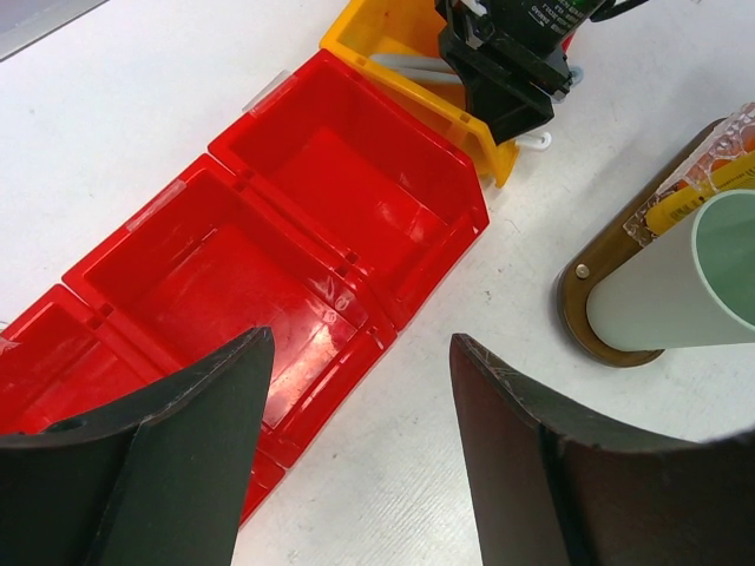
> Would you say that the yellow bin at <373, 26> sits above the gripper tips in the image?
Yep
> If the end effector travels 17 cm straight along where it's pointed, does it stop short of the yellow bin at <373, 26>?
Yep
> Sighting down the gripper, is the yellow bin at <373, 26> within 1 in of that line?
Nope
